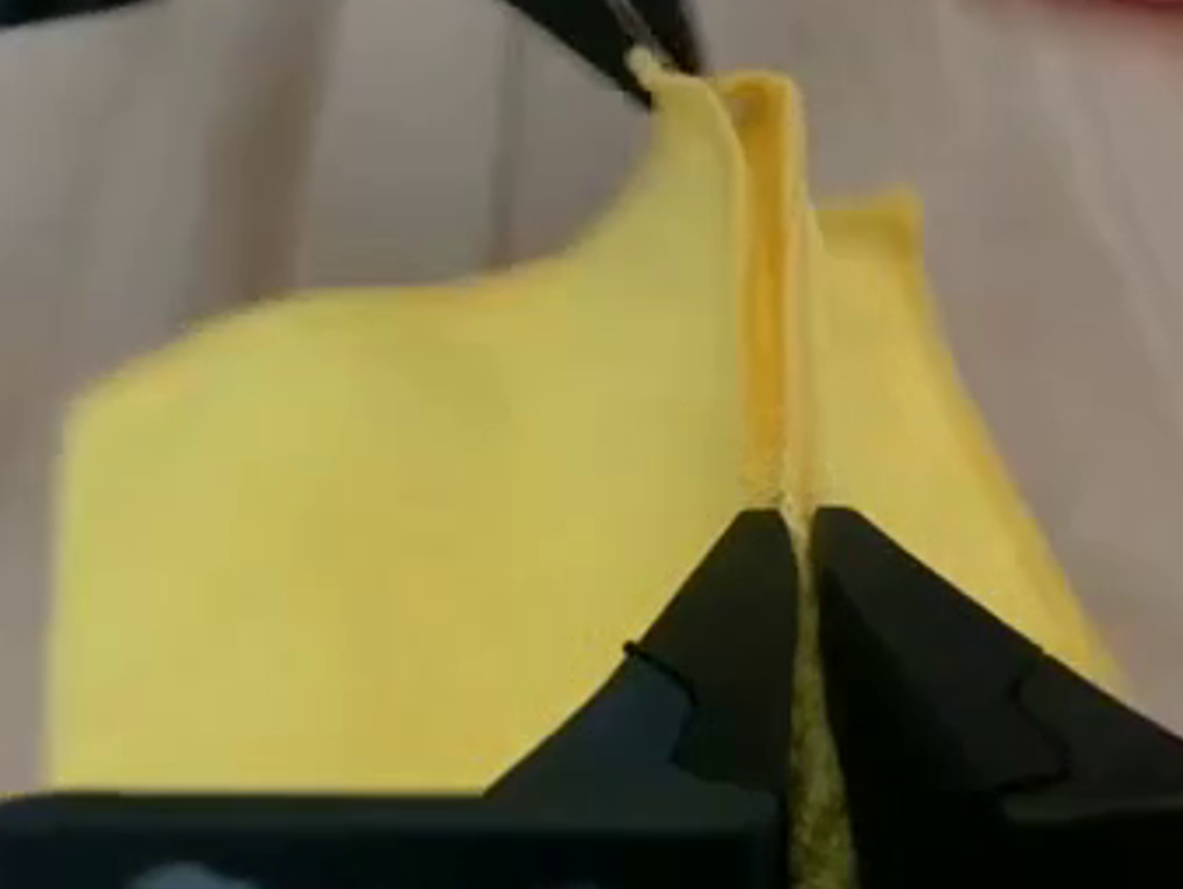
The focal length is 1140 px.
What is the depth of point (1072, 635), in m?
0.173
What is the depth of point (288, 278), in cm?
23.2
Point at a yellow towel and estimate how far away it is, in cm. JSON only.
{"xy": [411, 481], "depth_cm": 19.1}
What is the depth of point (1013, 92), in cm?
24.2
